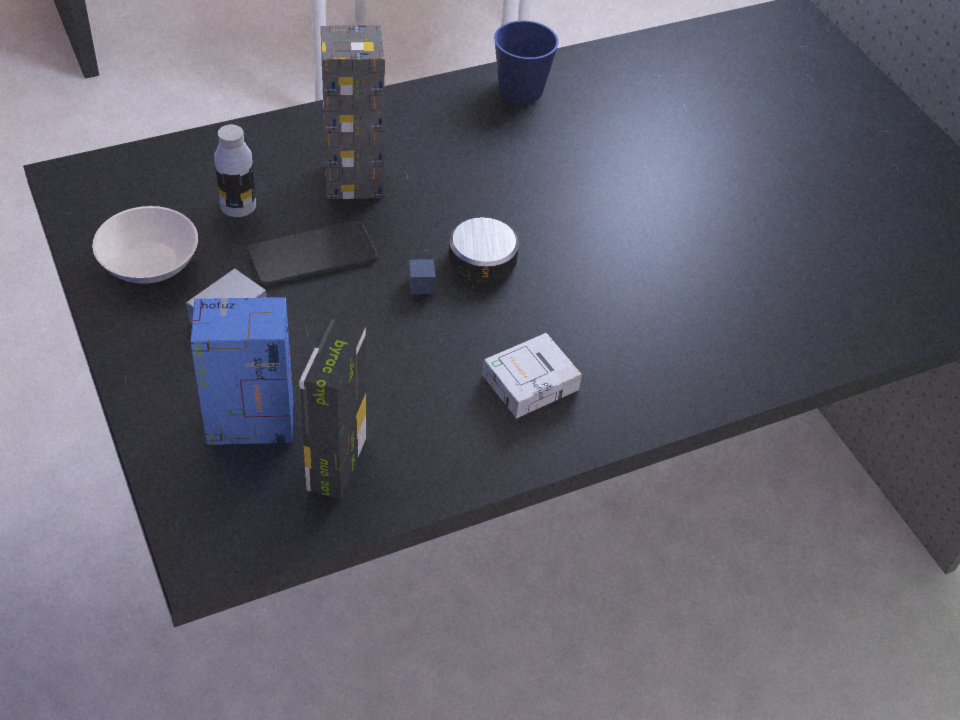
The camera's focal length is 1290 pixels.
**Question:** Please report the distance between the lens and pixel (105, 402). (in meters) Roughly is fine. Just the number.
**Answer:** 1.4

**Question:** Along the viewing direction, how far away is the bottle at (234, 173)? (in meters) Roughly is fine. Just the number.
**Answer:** 1.6

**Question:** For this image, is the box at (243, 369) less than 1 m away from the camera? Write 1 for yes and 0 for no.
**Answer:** 0

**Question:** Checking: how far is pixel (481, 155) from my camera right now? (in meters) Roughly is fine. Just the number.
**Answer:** 1.7

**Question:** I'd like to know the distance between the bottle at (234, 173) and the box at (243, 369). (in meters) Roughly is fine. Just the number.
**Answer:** 0.4

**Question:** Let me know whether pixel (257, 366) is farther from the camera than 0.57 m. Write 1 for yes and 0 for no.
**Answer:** 1

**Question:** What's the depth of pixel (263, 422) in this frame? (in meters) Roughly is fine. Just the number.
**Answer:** 1.4

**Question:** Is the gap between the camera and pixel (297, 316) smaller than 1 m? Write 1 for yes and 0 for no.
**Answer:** 0

